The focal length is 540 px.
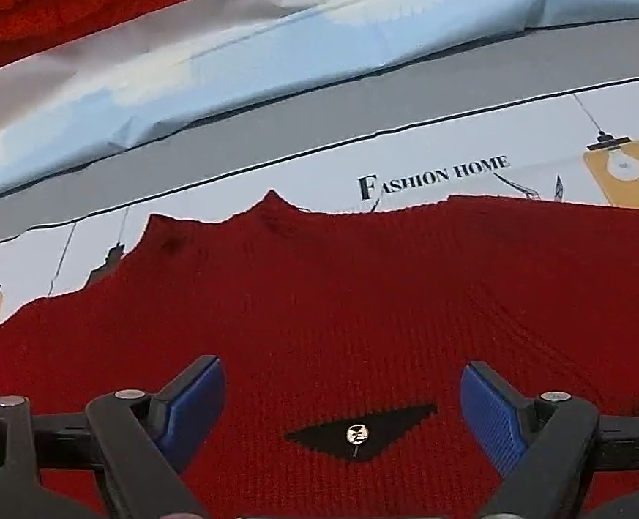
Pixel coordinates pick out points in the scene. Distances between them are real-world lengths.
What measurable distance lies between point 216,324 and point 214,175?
0.627 ft

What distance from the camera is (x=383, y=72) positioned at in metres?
0.547

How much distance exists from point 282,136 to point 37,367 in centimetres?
30.8

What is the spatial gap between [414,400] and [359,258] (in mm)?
111

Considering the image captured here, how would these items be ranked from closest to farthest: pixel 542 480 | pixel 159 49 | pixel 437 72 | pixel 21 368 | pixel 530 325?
pixel 542 480, pixel 530 325, pixel 21 368, pixel 437 72, pixel 159 49

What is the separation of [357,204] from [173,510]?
0.380m

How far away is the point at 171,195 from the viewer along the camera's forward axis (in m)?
0.512

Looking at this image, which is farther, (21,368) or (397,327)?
(21,368)

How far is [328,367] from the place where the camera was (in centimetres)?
32.9

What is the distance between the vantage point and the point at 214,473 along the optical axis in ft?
0.986

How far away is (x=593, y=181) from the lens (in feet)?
1.239

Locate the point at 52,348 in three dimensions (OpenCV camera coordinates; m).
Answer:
(-0.212, 0.072, 0.395)

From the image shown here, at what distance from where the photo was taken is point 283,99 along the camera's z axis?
564 millimetres

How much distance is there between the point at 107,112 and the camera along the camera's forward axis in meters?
0.629

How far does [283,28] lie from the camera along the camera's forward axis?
2.072 feet

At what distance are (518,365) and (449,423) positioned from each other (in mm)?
51

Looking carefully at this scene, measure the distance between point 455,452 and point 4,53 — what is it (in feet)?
2.485

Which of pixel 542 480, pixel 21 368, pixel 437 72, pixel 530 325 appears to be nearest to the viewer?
pixel 542 480

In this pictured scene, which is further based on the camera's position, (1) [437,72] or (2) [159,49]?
(2) [159,49]

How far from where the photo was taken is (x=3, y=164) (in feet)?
2.090

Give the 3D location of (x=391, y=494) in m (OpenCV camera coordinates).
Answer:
(0.037, 0.125, 0.270)

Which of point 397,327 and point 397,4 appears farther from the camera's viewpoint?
point 397,4

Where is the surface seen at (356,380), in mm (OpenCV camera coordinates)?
(22, 71, 319)
